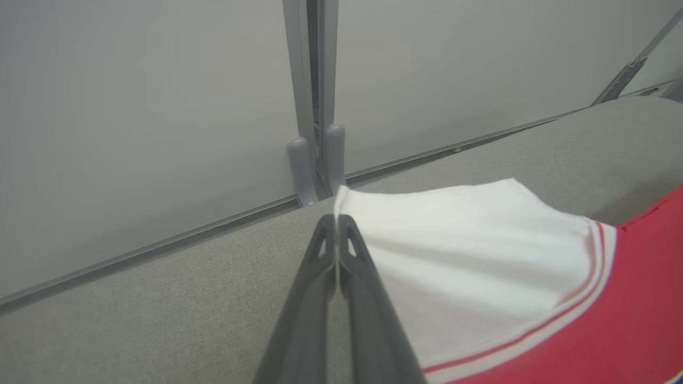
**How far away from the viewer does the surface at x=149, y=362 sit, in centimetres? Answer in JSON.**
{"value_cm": 16.5}

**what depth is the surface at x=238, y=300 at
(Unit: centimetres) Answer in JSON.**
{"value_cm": 19.4}

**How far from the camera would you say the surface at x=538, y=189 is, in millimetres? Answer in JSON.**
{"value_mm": 283}

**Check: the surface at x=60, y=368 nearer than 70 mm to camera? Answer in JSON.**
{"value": false}

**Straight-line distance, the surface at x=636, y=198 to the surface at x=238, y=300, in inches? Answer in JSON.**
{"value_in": 17.0}

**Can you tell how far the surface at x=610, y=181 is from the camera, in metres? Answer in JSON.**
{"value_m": 0.300}

